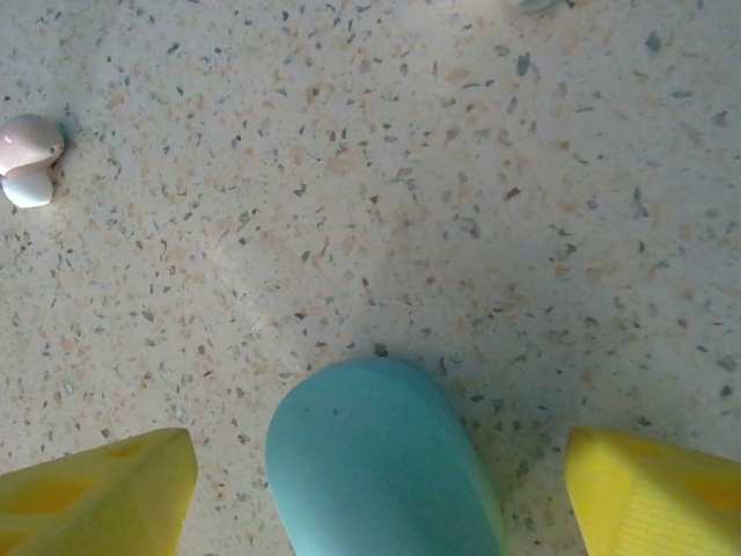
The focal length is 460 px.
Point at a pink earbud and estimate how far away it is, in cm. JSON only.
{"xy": [29, 156], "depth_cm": 13.0}
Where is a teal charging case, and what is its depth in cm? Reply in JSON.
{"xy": [371, 445], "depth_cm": 8.7}
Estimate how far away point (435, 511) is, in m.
0.084
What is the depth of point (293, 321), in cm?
11.9
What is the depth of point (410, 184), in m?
0.110
